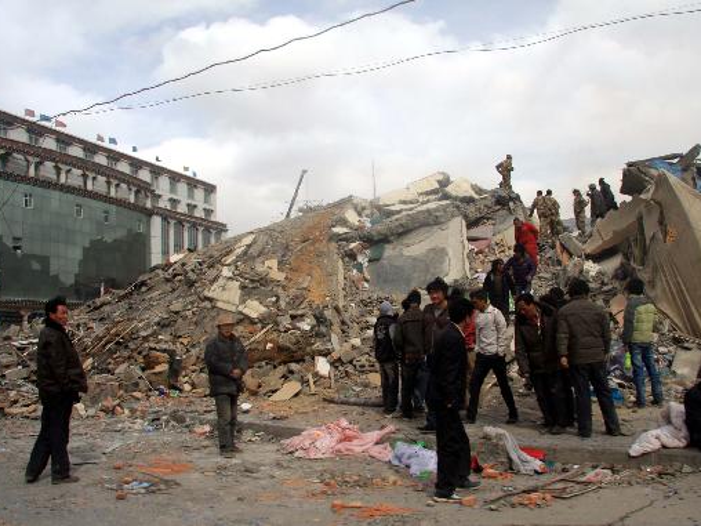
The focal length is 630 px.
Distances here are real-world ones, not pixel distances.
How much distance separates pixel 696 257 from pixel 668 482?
21.5 ft

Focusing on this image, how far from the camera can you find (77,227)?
4620 centimetres

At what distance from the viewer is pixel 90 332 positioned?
15.0 meters

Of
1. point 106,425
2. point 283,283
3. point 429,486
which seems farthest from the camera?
point 283,283

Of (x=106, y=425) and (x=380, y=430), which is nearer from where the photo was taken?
(x=380, y=430)

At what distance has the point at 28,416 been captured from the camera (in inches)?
409

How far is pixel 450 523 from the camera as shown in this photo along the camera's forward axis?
15.0ft

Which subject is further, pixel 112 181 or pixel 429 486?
pixel 112 181

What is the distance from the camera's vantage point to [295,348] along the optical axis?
11.8 metres

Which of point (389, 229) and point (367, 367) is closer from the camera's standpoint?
point (367, 367)

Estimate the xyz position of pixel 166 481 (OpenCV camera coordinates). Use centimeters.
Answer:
(-173, 205, 598)

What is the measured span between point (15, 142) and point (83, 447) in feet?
145

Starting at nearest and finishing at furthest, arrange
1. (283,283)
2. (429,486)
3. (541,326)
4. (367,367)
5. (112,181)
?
(429,486) < (541,326) < (367,367) < (283,283) < (112,181)

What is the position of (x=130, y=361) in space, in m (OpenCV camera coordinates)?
(-4.44, 1.98, 12.86)

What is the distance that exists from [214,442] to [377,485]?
9.68ft

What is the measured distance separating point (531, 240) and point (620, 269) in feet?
7.31

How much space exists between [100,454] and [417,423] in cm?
383

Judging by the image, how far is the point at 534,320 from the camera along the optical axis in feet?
24.3

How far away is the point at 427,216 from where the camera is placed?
16.4m

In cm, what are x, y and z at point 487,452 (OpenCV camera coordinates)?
(143, 196, 646)

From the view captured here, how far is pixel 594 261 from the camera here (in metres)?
14.6

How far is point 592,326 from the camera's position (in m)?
6.77

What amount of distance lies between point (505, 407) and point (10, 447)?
6.40 meters
